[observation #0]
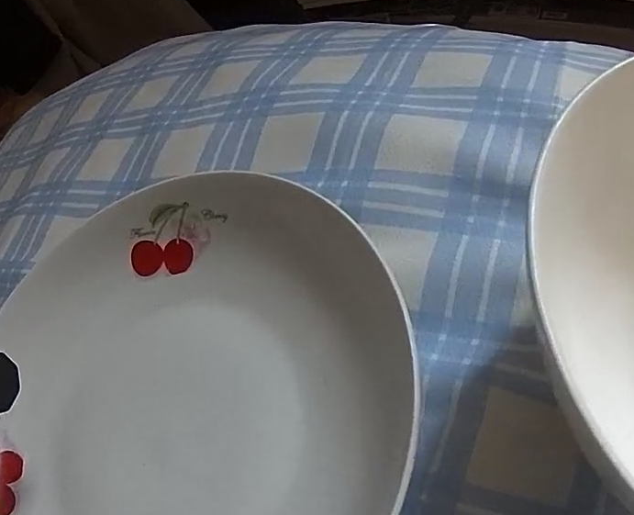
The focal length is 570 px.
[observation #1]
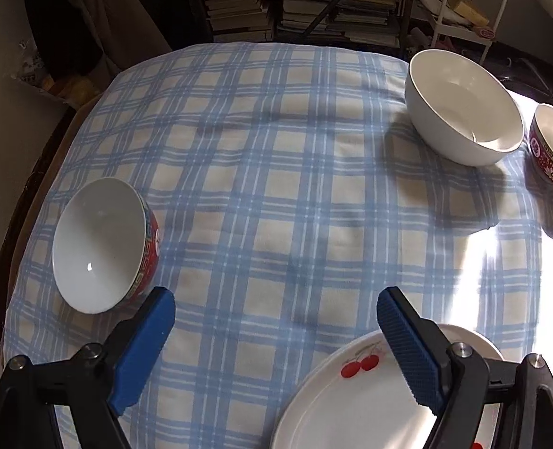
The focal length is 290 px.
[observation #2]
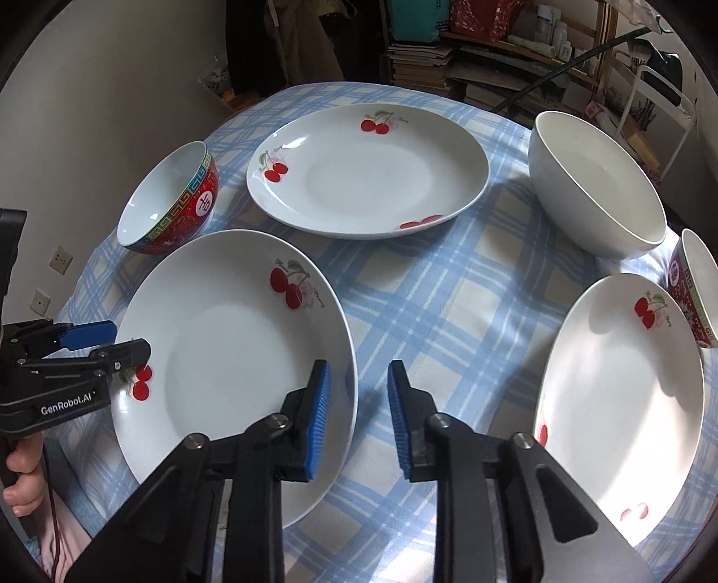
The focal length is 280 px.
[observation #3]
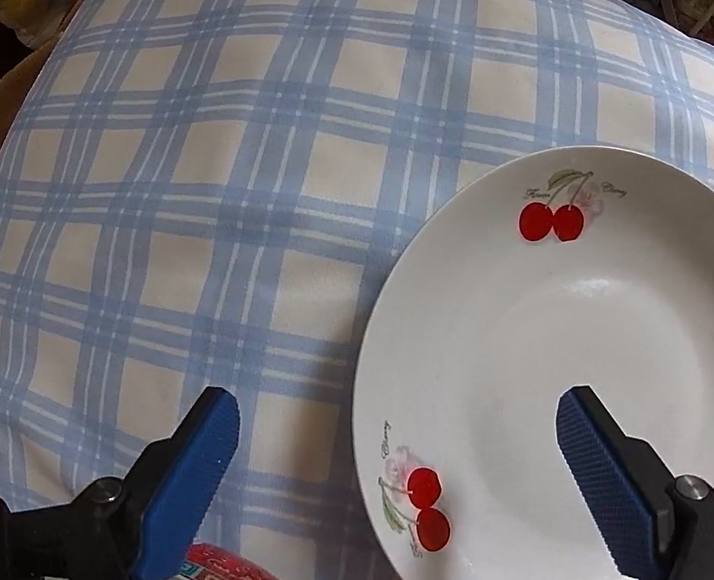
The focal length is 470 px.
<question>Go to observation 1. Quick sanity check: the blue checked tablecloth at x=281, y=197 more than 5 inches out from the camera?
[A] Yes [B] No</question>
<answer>A</answer>
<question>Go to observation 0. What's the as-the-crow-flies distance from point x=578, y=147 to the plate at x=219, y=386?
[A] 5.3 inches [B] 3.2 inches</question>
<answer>A</answer>
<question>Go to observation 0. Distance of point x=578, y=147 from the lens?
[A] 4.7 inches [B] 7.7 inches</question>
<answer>A</answer>
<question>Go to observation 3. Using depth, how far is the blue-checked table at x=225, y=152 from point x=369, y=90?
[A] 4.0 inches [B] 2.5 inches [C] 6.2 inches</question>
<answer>B</answer>
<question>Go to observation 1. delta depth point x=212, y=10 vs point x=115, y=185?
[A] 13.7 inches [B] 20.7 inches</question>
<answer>B</answer>
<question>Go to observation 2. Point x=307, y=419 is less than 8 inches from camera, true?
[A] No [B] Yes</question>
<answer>B</answer>
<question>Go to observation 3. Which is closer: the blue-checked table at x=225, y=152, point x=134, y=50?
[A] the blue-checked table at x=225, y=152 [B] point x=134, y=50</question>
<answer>A</answer>
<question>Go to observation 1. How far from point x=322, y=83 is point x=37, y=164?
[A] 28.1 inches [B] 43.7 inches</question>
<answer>B</answer>
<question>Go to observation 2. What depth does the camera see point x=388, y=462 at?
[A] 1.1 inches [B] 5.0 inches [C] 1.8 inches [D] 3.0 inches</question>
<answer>B</answer>
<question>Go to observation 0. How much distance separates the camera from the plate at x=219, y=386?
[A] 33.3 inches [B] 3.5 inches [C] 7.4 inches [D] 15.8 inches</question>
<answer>C</answer>
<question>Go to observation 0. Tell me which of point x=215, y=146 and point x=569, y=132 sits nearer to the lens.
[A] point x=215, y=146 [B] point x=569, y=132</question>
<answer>B</answer>
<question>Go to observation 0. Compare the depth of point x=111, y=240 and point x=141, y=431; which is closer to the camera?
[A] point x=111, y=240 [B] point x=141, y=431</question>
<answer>B</answer>
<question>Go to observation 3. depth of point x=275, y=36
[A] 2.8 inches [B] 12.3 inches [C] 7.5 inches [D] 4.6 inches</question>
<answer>C</answer>
